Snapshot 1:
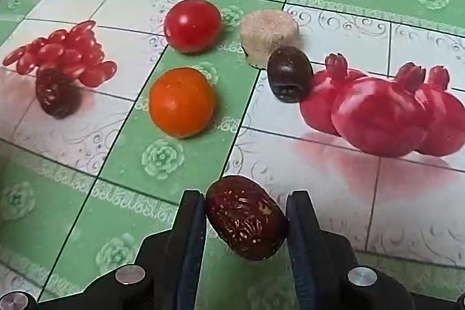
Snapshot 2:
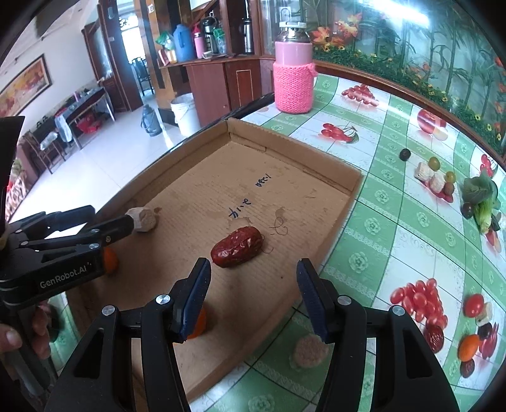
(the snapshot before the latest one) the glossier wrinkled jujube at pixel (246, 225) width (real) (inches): 0.8
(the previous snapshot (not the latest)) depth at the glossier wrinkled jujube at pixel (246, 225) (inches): 4.3
